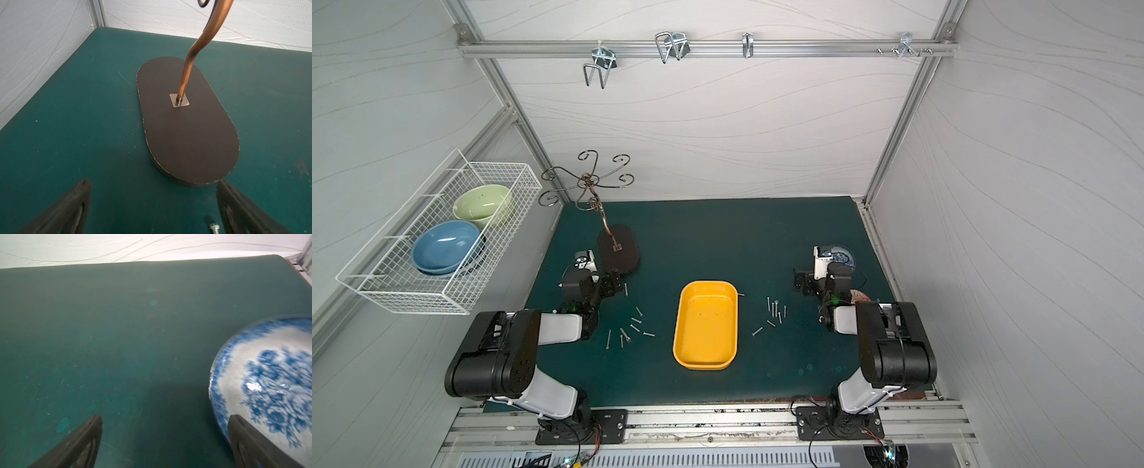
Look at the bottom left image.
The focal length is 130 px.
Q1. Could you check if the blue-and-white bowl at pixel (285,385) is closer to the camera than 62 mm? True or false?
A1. False.

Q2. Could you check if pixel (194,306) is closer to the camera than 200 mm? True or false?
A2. False.

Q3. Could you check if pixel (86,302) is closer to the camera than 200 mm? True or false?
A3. False.

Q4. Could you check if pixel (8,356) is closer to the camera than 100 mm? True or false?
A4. False.

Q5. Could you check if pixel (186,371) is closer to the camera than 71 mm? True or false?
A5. False.

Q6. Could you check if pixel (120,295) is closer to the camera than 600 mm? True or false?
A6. True.

